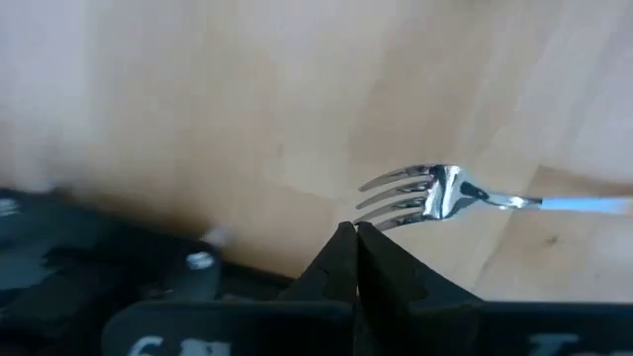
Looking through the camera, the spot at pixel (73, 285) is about 15.1 centimeters away.
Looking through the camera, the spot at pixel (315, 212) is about 18.0 centimeters away.
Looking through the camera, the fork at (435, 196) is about 17.3 centimeters away.
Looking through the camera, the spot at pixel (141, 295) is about 17.4 centimeters away.
